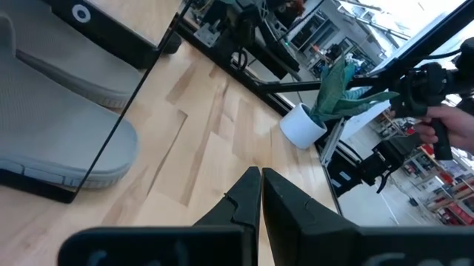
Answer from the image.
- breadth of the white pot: 9.4 cm.
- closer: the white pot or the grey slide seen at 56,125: The grey slide.
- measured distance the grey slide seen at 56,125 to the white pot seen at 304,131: 47.2 cm.
